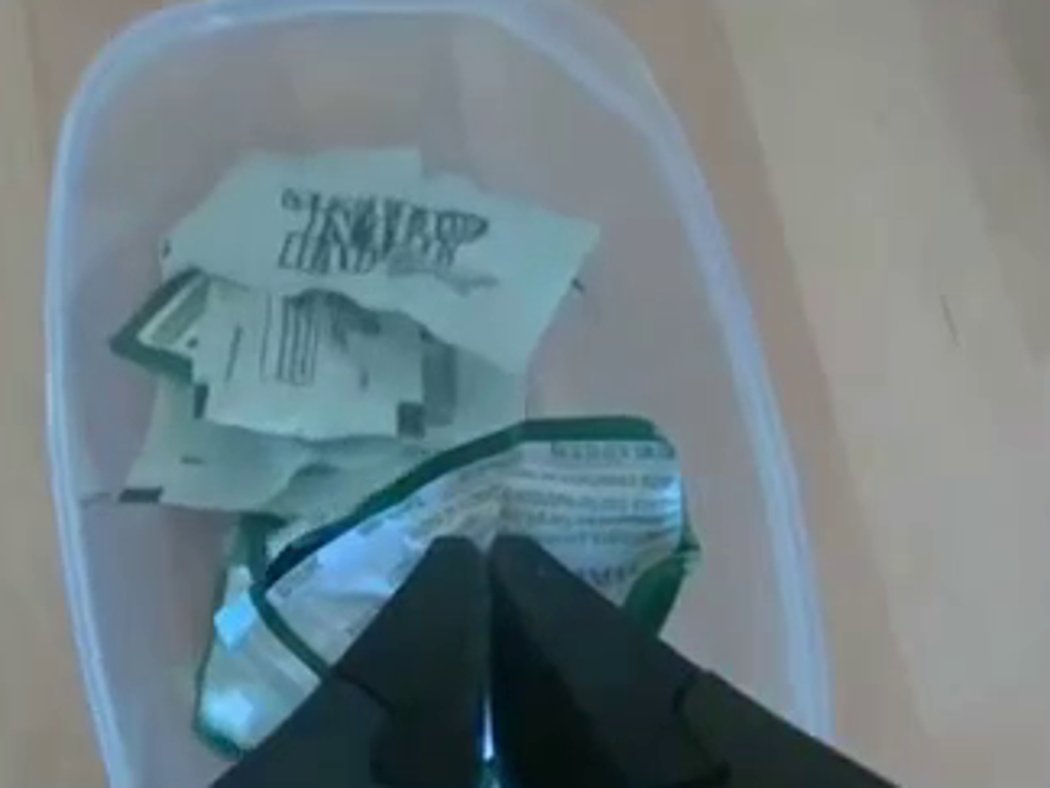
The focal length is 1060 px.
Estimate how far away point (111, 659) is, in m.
0.17
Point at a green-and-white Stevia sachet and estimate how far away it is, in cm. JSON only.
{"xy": [452, 257], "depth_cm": 16.2}
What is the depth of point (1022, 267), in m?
0.22
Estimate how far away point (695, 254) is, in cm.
20.1
